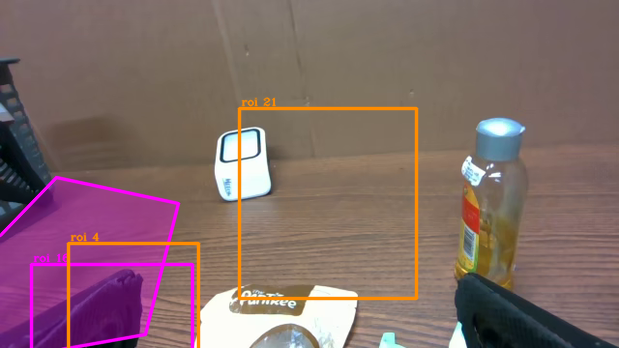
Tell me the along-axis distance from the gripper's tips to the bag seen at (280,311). ~12.2 centimeters
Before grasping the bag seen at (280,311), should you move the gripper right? no
